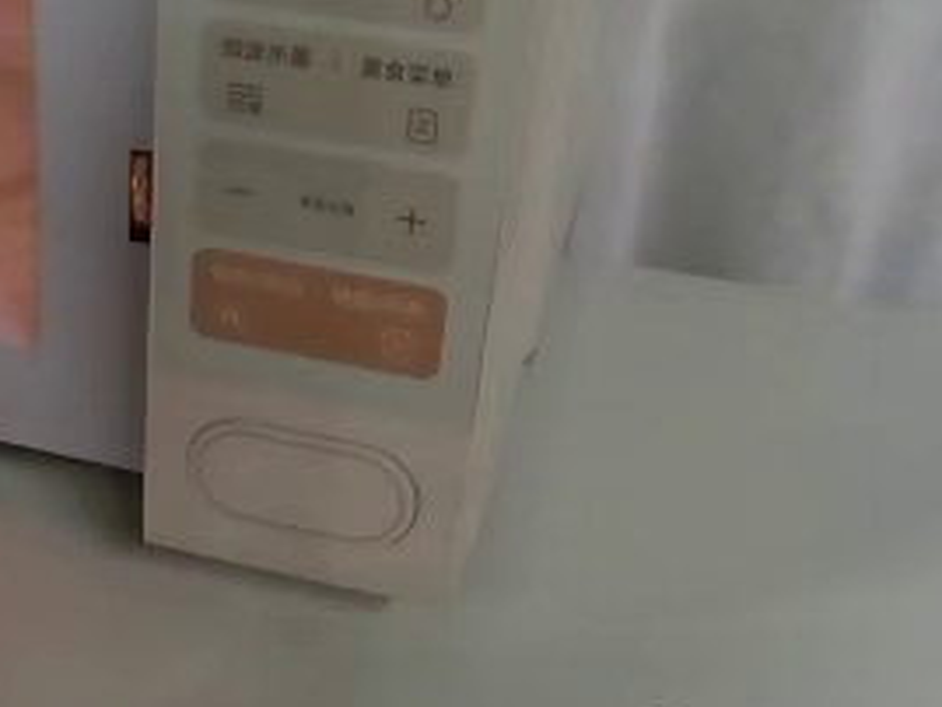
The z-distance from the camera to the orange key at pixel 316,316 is 313mm.
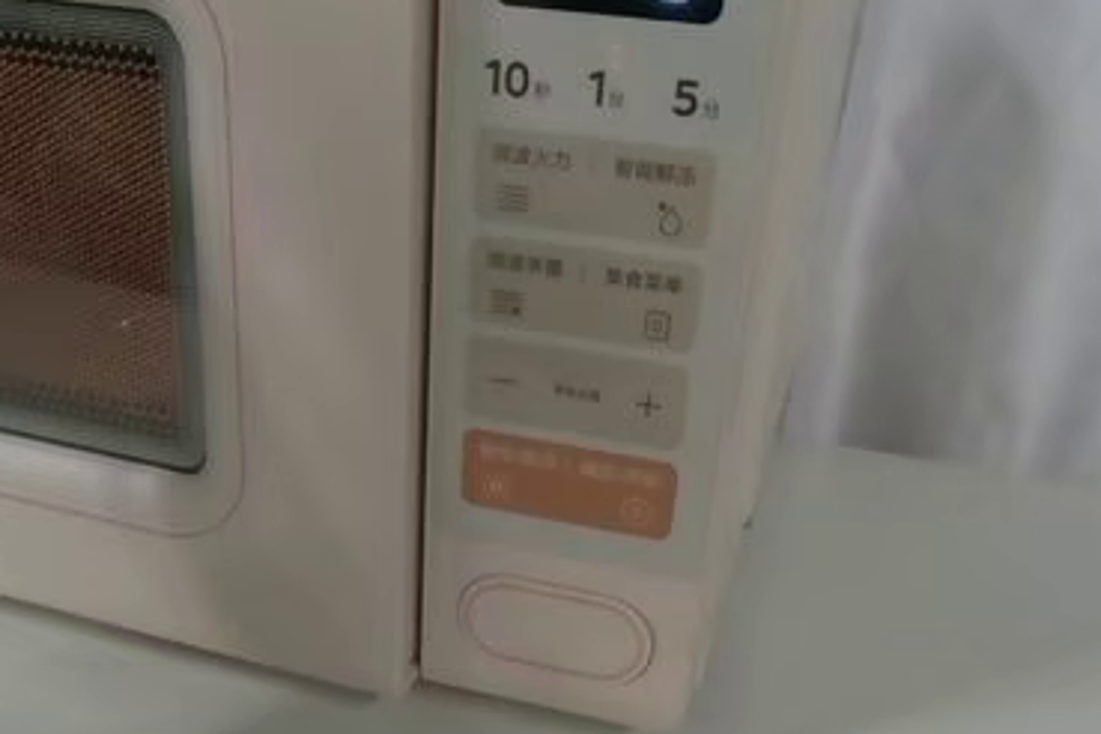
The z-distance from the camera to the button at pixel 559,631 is 337mm.
